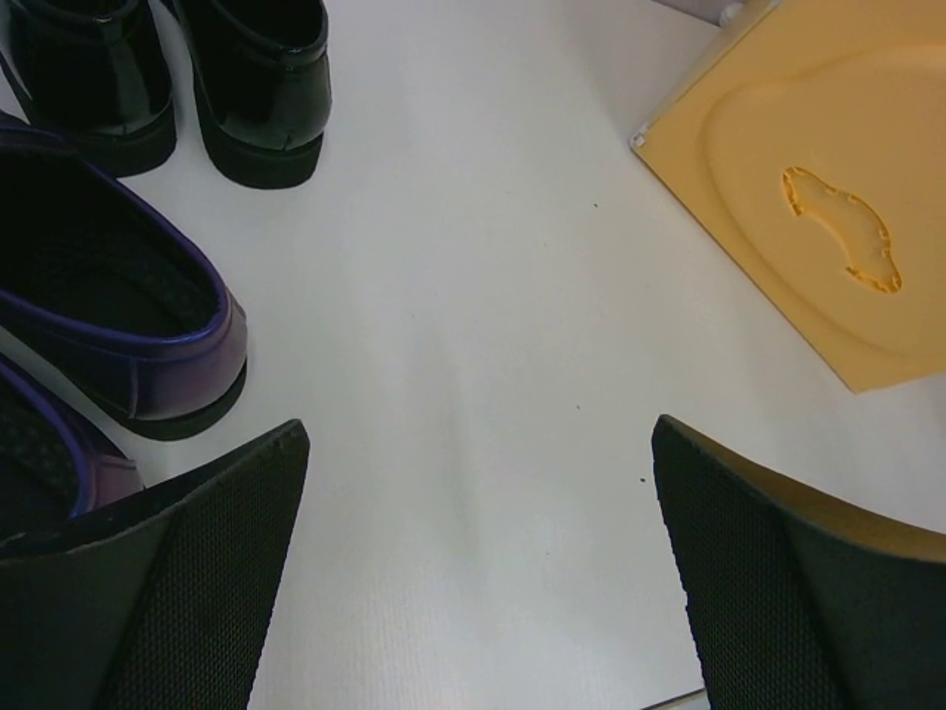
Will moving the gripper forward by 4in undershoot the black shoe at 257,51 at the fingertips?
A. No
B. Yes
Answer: B
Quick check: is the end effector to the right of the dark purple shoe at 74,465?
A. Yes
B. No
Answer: A
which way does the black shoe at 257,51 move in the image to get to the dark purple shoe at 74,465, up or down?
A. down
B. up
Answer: A
